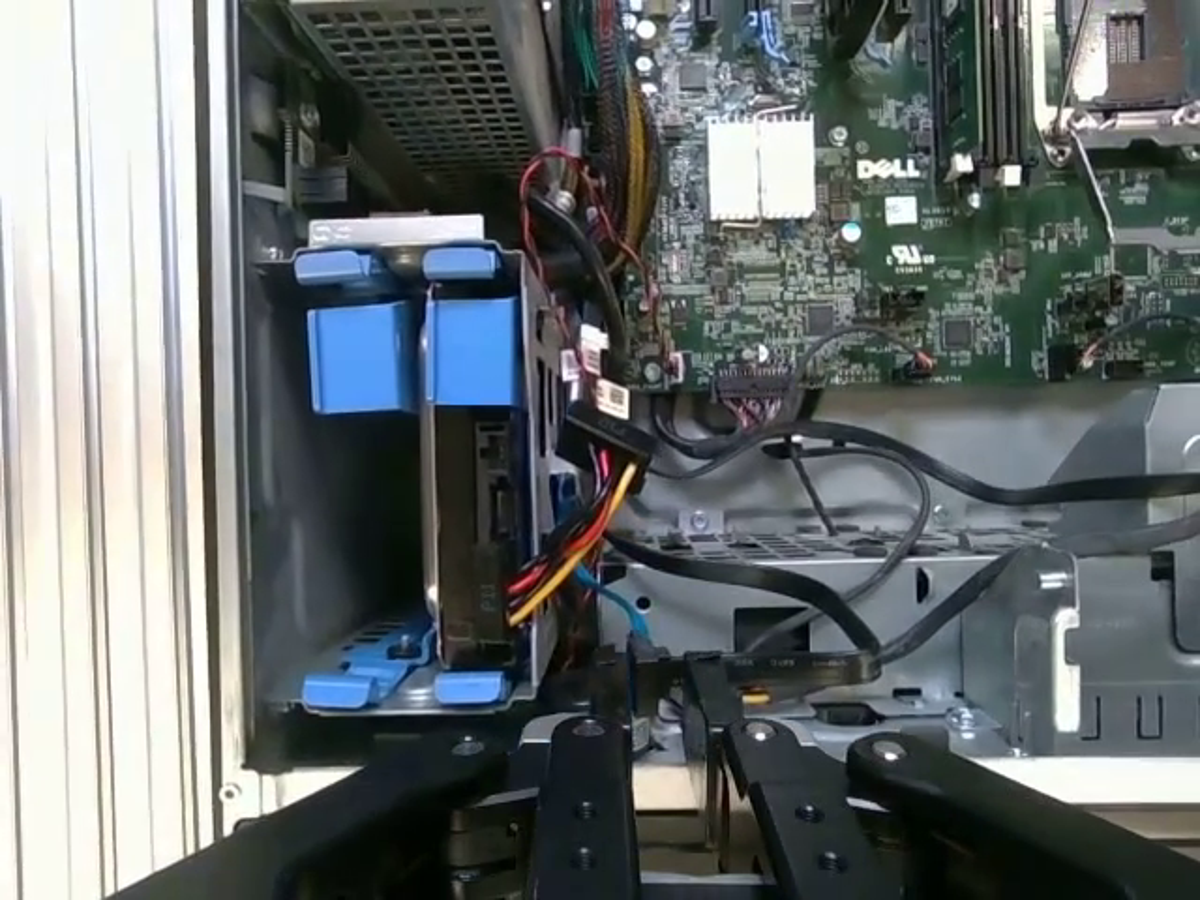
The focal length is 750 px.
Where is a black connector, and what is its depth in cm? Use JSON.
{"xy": [585, 430], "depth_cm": 17.7}
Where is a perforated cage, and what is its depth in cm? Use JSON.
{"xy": [452, 74], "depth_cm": 21.2}
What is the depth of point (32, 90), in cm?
34.8
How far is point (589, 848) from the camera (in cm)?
7.6
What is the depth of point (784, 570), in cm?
23.4
